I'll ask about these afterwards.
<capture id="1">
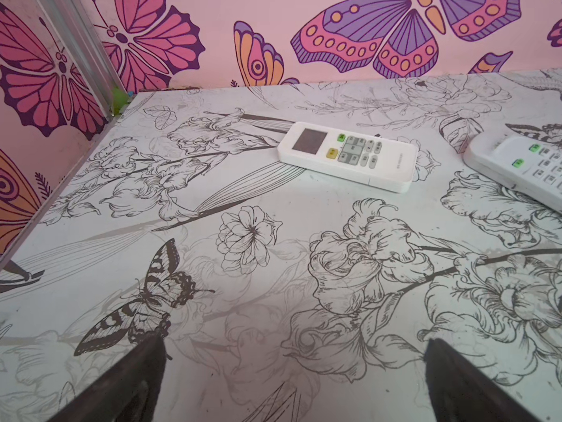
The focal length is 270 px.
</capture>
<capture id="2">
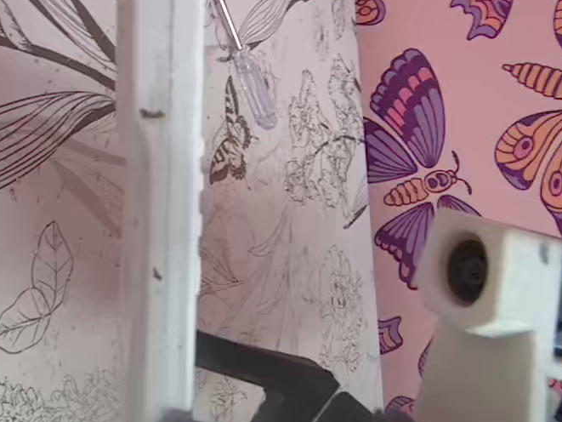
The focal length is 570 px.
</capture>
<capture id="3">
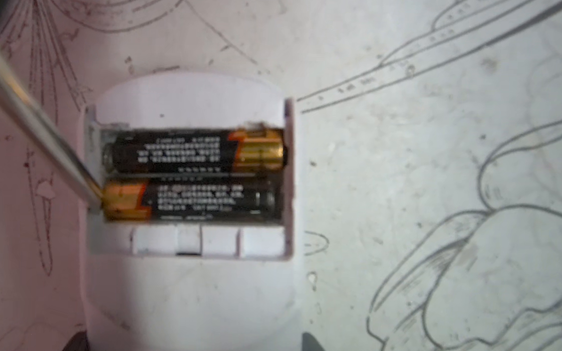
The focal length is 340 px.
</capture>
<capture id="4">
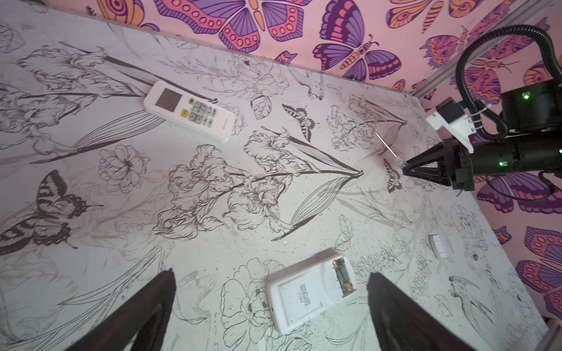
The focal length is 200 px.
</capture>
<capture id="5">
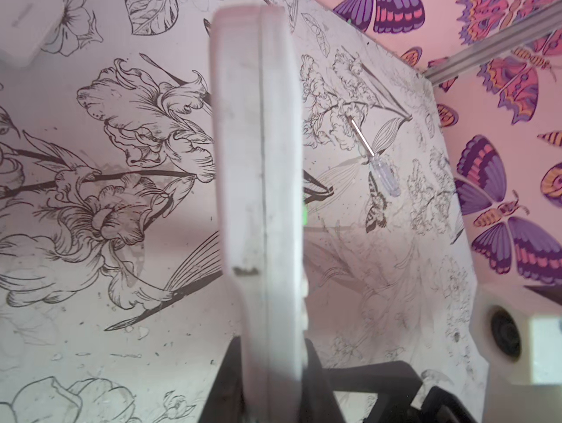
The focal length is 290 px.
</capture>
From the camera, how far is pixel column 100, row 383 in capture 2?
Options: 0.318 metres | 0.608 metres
0.318 metres
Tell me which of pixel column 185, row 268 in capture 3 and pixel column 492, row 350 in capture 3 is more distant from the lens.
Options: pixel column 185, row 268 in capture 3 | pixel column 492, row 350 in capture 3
pixel column 492, row 350 in capture 3
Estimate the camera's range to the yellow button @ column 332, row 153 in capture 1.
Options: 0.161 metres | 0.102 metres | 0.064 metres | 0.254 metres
0.254 metres
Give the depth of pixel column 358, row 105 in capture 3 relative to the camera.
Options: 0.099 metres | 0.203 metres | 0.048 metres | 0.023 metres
0.099 metres
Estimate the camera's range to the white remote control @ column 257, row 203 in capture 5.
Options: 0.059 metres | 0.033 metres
0.059 metres
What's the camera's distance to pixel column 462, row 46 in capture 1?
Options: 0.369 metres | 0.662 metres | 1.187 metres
0.369 metres
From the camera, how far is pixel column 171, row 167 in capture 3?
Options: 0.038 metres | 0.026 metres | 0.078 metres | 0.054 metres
0.078 metres
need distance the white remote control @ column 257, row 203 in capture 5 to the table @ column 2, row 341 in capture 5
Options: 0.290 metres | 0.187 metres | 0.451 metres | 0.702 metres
0.187 metres
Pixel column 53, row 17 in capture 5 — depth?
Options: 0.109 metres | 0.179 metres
0.179 metres
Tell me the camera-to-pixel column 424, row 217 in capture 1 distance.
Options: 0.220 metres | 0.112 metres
0.220 metres
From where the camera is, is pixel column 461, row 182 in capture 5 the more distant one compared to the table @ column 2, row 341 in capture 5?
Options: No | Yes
Yes
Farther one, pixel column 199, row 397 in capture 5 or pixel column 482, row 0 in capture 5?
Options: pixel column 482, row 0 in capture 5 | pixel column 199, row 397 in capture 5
pixel column 482, row 0 in capture 5
